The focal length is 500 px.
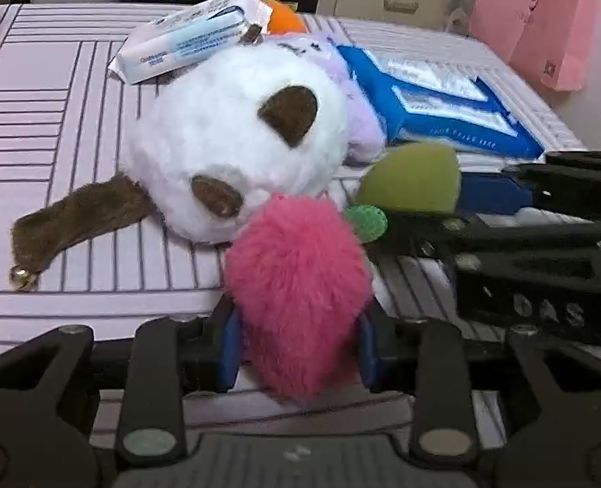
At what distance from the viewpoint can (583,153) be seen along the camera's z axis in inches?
8.12

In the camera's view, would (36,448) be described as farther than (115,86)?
No

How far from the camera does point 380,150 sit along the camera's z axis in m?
0.245

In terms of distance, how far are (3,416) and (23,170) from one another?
0.174 meters

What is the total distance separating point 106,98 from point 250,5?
0.093 m

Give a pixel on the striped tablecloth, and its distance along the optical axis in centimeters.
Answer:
(72, 113), 23.6 centimeters

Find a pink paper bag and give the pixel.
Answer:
(556, 18)

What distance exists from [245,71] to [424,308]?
0.116 m

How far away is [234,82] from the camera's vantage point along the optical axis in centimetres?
15.9

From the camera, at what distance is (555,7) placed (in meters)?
0.783

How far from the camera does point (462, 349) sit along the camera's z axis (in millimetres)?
96

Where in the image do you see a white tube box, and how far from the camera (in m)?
[193,38], 0.240 m

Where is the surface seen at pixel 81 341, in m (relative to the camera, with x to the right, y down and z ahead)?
(-0.043, 0.020, 0.092)

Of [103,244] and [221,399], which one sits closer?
[221,399]

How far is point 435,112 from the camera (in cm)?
25.8

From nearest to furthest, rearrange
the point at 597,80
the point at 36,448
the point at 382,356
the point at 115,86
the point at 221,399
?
1. the point at 36,448
2. the point at 382,356
3. the point at 221,399
4. the point at 115,86
5. the point at 597,80

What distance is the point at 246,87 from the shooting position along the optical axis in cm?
15.8

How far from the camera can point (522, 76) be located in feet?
3.047

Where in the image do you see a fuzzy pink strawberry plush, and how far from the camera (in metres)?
(299, 285), 0.128 metres

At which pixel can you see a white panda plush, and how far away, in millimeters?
(235,147), 158 millimeters

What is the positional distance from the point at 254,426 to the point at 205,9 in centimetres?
21.4

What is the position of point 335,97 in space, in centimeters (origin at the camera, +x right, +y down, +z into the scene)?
(1.3, -5.2, 17.6)
